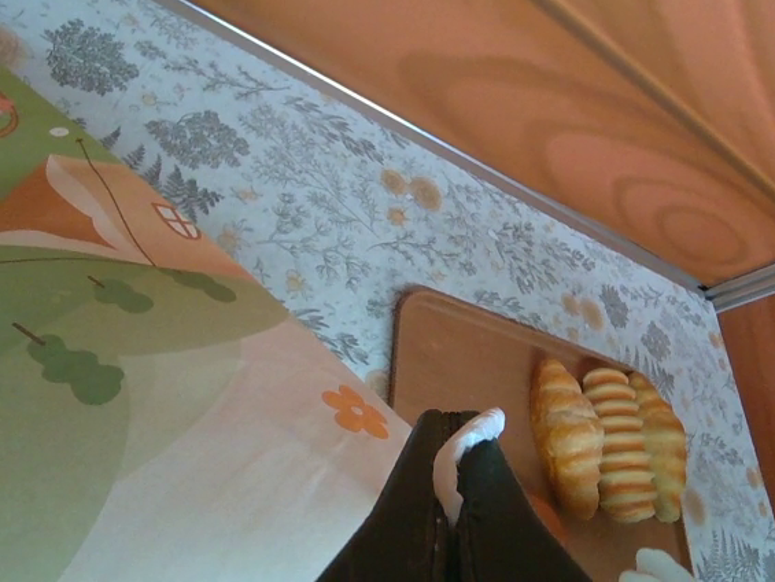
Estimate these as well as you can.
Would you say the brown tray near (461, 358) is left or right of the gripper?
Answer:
Right
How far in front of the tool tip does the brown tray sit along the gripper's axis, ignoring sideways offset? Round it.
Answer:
Approximately 0.32 m
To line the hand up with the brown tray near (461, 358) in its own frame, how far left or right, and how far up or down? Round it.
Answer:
0.01 m right, 0.23 m down
